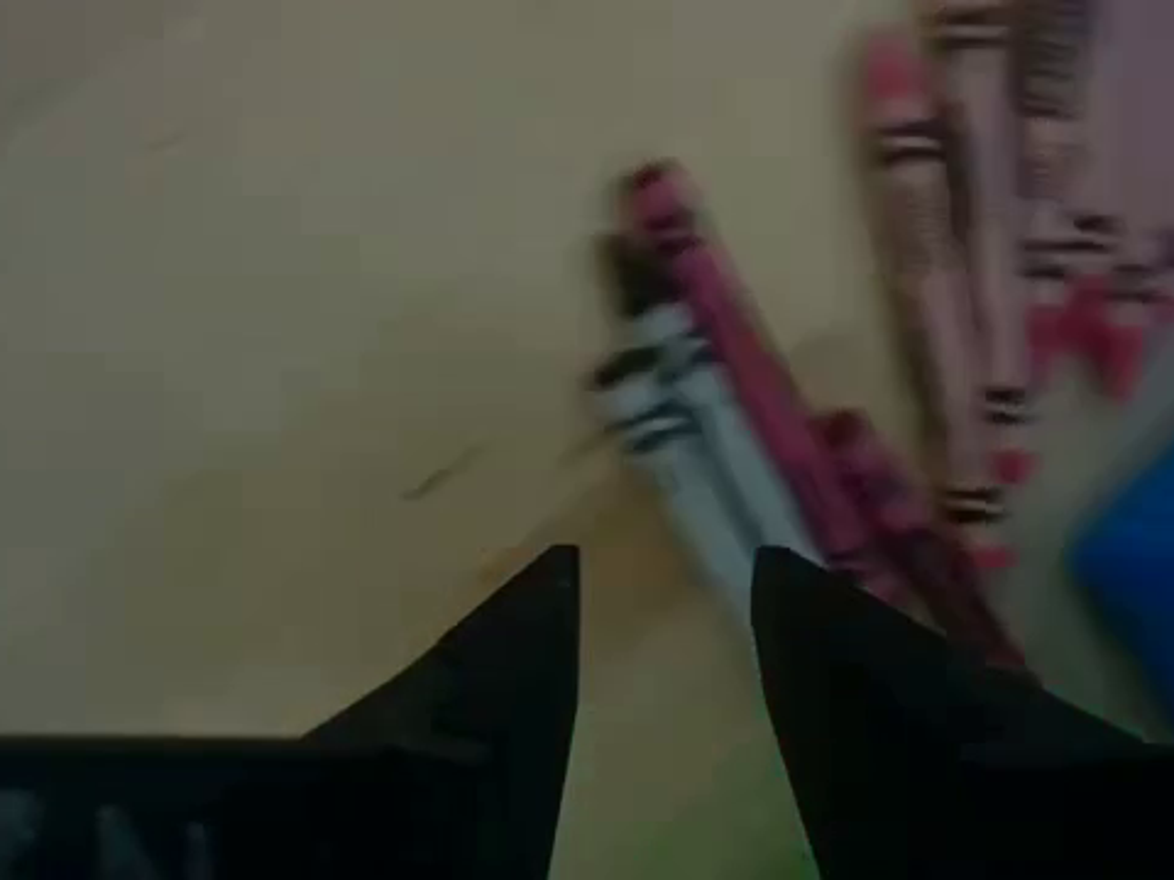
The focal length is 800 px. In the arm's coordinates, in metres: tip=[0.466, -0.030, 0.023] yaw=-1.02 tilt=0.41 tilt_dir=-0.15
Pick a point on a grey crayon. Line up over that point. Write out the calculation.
Grey crayon: pixel (683, 453)
Spot straight below the gripper: (631, 562)
Offset right in the picture ≈ 0.007 m
Offset up in the picture ≈ 0.018 m
Picture right, in the arm's axes = (cos(yaw), sin(yaw)) = (cos(-1.02), sin(-1.02)) = (0.523, -0.852)
Picture up, in the arm's axes = (-sin(yaw), cos(yaw)) = (0.852, 0.523)
Move = offset right · picture right + offset up · picture up = 0.007 · (0.523, -0.852) + 0.018 · (0.852, 0.523) = (0.019, 0.003) m
New position = tip + move = (0.466, -0.030) + (0.019, 0.003) = (0.485, -0.027) m
Distance to move = √(0.019² + 0.003²) = 0.019 m
Lined up before the move (within 0.02 m)? 0.019 < 0.02, so yes
